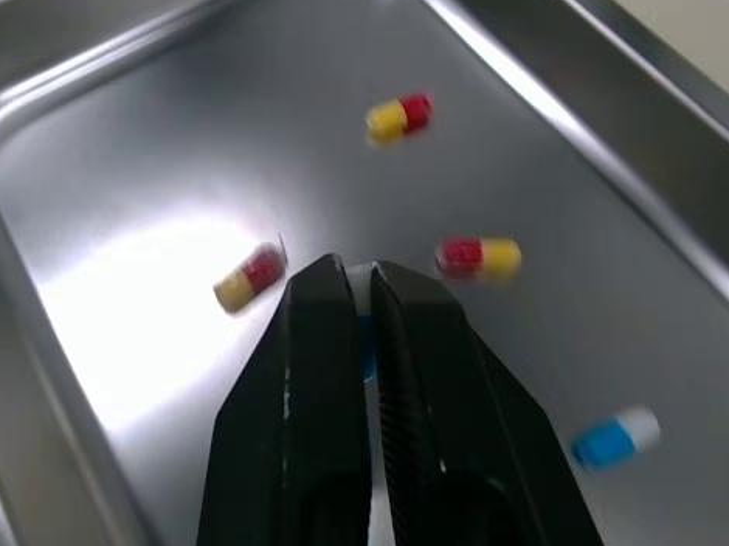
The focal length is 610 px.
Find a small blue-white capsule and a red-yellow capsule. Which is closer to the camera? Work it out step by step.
Small blue-white capsule: pixel (632, 431), depth ~ 15.3 cm
Red-yellow capsule: pixel (264, 267), depth ~ 17.6 cm
Depths: 15.3 < 17.6
Closer to the camera: small blue-white capsule
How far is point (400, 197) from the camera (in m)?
0.186
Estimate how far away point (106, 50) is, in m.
0.207
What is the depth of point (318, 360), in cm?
7.0
